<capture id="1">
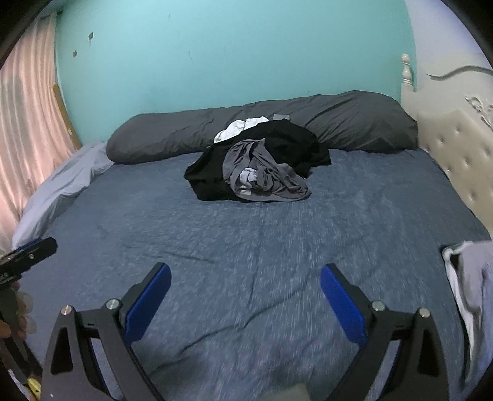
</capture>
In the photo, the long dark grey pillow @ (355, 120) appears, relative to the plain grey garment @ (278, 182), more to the right.
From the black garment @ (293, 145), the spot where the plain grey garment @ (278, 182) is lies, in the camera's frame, 6.9 centimeters left, 14.6 centimeters down and 5.4 centimeters back.
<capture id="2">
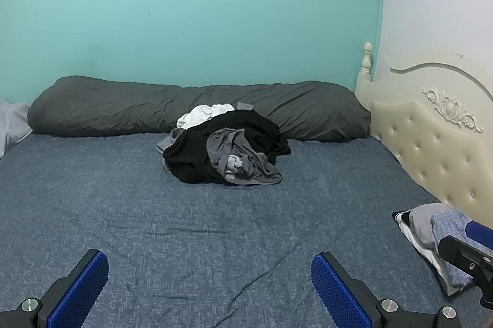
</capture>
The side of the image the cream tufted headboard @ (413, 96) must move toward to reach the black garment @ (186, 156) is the left.
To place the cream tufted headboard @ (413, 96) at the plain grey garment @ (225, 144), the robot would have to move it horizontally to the left in the image.
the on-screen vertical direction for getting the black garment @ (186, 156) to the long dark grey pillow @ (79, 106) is up
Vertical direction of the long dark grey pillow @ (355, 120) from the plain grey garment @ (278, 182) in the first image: up
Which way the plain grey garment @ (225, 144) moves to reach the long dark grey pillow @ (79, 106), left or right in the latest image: left.
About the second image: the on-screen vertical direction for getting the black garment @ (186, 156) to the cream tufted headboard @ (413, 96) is up
